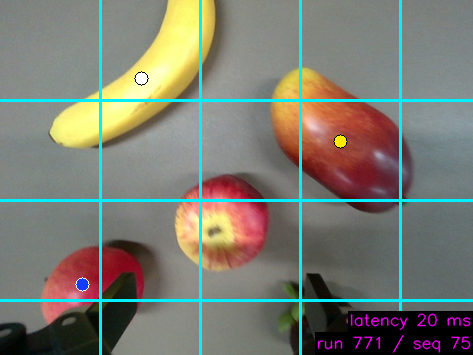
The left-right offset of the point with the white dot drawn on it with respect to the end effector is 64 mm left.
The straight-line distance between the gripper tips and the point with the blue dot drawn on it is 124 mm.
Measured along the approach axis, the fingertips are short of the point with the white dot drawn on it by 64 mm.
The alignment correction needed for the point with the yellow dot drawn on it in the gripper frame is 75 mm right and 85 mm up.
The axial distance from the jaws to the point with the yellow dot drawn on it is 27 mm.
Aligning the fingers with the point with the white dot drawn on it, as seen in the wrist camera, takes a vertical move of 135 mm up.
